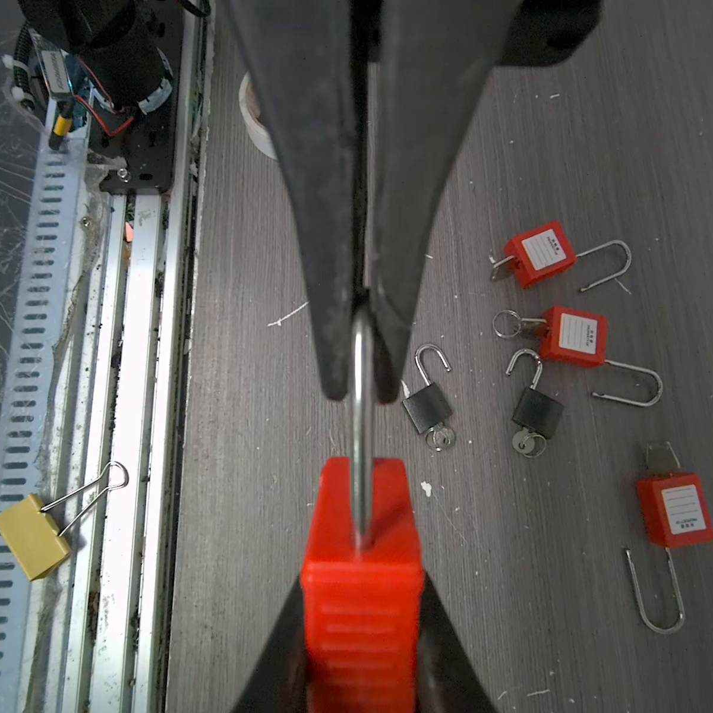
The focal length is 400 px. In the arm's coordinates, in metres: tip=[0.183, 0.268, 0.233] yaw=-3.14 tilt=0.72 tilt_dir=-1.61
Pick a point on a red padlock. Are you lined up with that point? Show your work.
Red padlock: at (359, 556)
Where the gripper would land if lowered straight down: (357, 588)
Offset right in the image ≈ -0.001 m
Offset up in the image ≈ 0.012 m
Image right, in the arm's axes = (cos(yaw), sin(yaw)) = (cos(-3.14), sin(-3.14)) = (-1.000, -0.002)
Image up, in the arm's axes = (-sin(yaw), cos(yaw)) = (0.002, -1.000)
Move = offset right * image right + offset up * image up = -0.001 * (-1.000, -0.002) + 0.012 * (0.002, -1.000) = (0.001, -0.012) m
Target = tip + move = (0.183, 0.268) + (0.001, -0.012) = (0.184, 0.256) m
Length of the move = sqrt(0.001^2 + (-0.012)^2) = 0.012 m
Lined up (within 0.02 m)? 0.012 < 0.02, so yes
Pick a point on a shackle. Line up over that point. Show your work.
Shackle: at (359, 396)
Where the gripper would land if lowered straight down: (357, 588)
Offset right in the image ≈ -0.001 m
Offset up in the image ≈ 0.037 m
Image right, in the arm's axes = (cos(yaw), sin(yaw)) = (cos(-3.14), sin(-3.14)) = (-1.000, -0.002)
Image up, in the arm's axes = (-sin(yaw), cos(yaw)) = (0.002, -1.000)
Move = offset right * image right + offset up * image up = -0.001 * (-1.000, -0.002) + 0.037 * (0.002, -1.000) = (0.001, -0.037) m
Target = tip + move = (0.183, 0.268) + (0.001, -0.037) = (0.184, 0.231) m
Length of the move = sqrt(0.001^2 + (-0.037)^2) = 0.037 m
Lined up before the move (within 0.02 m)? 0.037 >= 0.02, so no
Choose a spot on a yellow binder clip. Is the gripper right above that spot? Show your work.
Yellow binder clip: at (30, 536)
Where the gripper would land if lowered straight down: (357, 588)
Offset right in the image ≈ -0.221 m
Offset up in the image ≈ -0.017 m, ignoring height (the point only appears above the landing spot because of the viewpoint)
Image right, in the arm's axes = (cos(yaw), sin(yaw)) = (cos(-3.14), sin(-3.14)) = (-1.000, -0.002)
Image up, in the arm's axes = (-sin(yaw), cos(yaw)) = (0.002, -1.000)
Move = offset right * image right + offset up * image up = -0.221 * (-1.000, -0.002) + (-0.017) * (0.002, -1.000) = (0.221, 0.017) m
Target = tip + move = (0.183, 0.268) + (0.221, 0.017) = (0.404, 0.285) m
Length of the move = sqrt(0.221^2 + 0.017^2) = 0.222 m
Lined up (within 0.02 m)? 0.222 >= 0.02, so no
